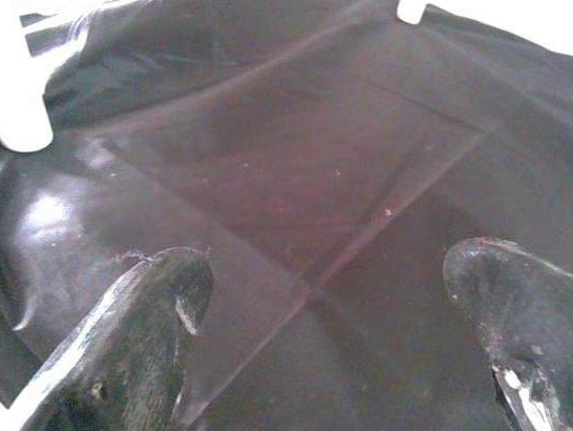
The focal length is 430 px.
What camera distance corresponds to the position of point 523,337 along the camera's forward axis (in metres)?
0.071

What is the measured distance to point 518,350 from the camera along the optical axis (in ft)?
0.236

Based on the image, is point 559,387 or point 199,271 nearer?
point 559,387

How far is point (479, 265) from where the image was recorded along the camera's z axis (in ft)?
0.288

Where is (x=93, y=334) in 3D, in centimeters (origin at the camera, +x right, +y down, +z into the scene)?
(-2.9, 1.8, 6.4)

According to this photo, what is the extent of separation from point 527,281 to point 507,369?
17 mm

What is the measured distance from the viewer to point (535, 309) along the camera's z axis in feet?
0.228

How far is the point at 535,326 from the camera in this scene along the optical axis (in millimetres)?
69

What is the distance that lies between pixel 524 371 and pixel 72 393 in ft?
0.231

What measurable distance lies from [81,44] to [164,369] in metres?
0.337

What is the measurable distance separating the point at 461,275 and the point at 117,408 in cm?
7.3

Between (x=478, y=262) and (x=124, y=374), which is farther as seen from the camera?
(x=478, y=262)

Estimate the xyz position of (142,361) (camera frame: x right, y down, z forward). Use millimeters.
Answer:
(-23, 23, 68)

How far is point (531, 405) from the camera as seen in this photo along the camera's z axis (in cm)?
6.9

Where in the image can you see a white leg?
[8, 80]

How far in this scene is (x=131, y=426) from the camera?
0.212ft

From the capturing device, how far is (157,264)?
84 mm

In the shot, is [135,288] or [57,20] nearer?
[135,288]
